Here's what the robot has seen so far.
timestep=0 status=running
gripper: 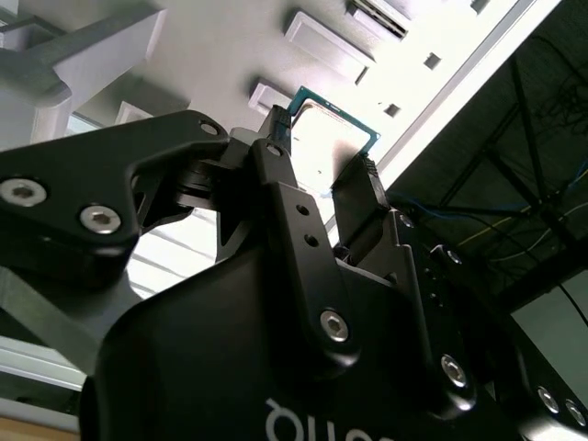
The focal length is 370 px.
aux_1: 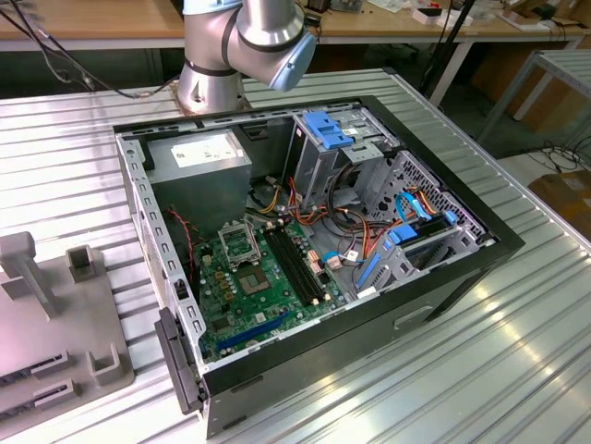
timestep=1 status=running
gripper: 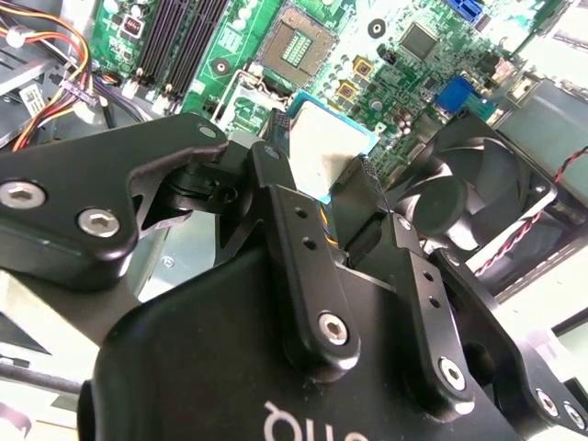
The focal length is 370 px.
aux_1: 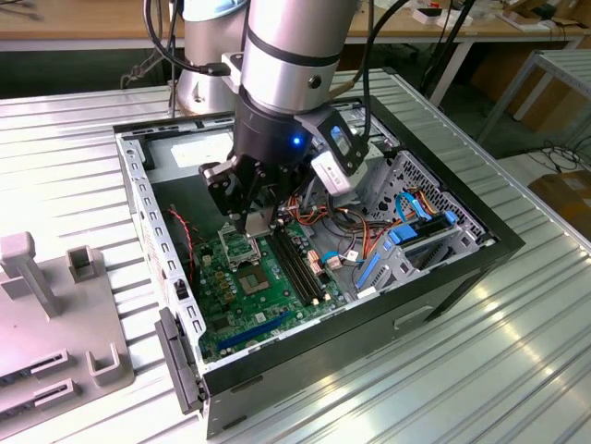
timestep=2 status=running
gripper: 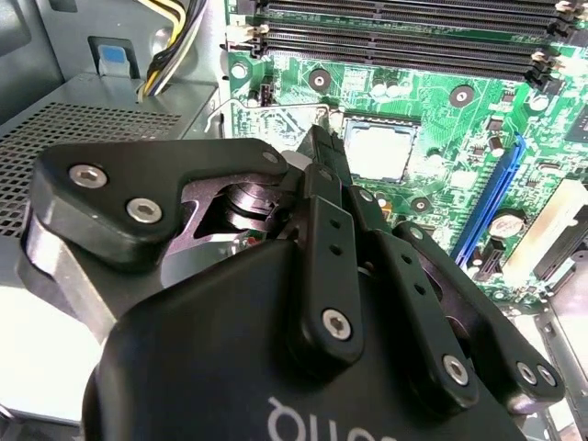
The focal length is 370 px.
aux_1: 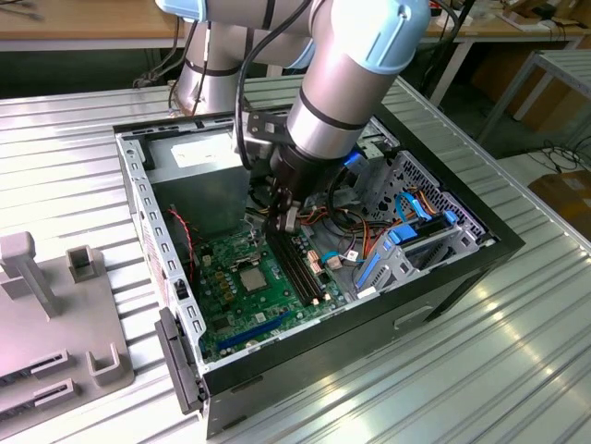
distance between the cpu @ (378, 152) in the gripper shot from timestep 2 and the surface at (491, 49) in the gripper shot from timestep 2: 73 mm
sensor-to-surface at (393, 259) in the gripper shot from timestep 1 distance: 109 mm
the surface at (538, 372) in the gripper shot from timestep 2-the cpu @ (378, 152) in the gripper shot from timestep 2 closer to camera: the surface at (538, 372) in the gripper shot from timestep 2
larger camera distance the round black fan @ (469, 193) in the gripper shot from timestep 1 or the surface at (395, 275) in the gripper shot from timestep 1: the round black fan @ (469, 193) in the gripper shot from timestep 1
